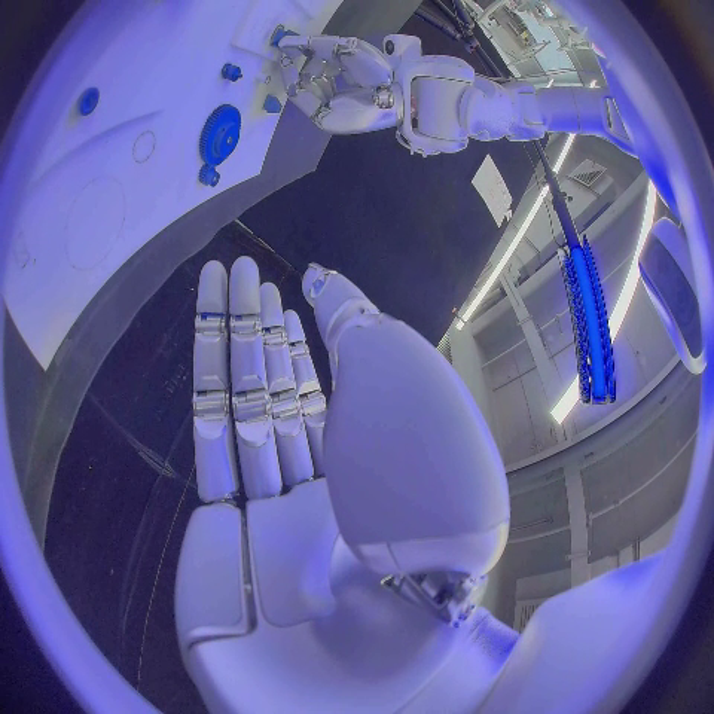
[INFO] closest to lens, point [513, 265] or point [446, 234]: point [446, 234]
[INFO] lens-to-point [426, 277] distance (millimeters): 1105
[INFO] real distance point [436, 286] to point [446, 234] (millimeters): 261
[INFO] viewer distance to point [344, 246] (millimeters): 1016
[INFO] point [436, 286] depth (millimeters): 1130
[INFO] camera depth of point [472, 206] (millimeters): 905
